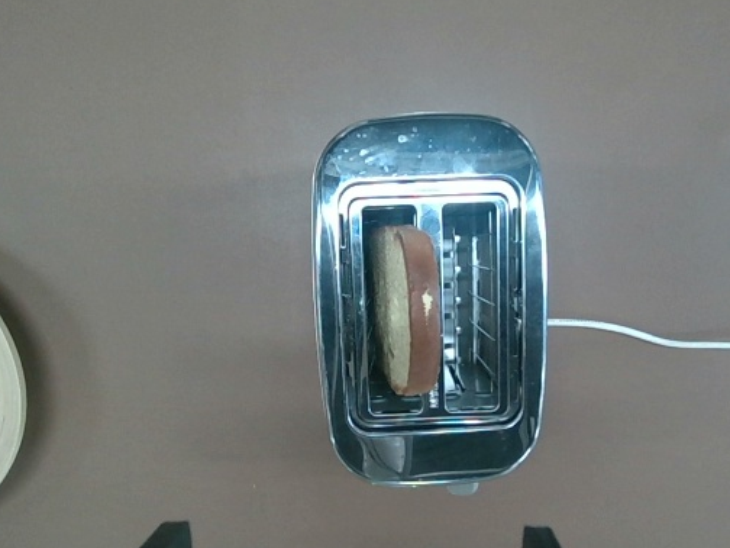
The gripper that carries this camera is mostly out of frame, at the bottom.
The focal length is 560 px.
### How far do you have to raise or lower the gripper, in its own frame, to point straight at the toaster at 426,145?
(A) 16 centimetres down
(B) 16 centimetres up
(B) 16 centimetres up

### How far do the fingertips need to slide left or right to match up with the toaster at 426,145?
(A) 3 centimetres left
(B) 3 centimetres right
(B) 3 centimetres right

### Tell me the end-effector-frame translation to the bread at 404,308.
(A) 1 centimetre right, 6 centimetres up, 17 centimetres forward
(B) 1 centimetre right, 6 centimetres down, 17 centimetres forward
(A) 1 centimetre right, 6 centimetres up, 17 centimetres forward

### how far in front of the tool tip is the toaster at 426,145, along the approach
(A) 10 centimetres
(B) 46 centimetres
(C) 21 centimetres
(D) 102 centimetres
(C) 21 centimetres

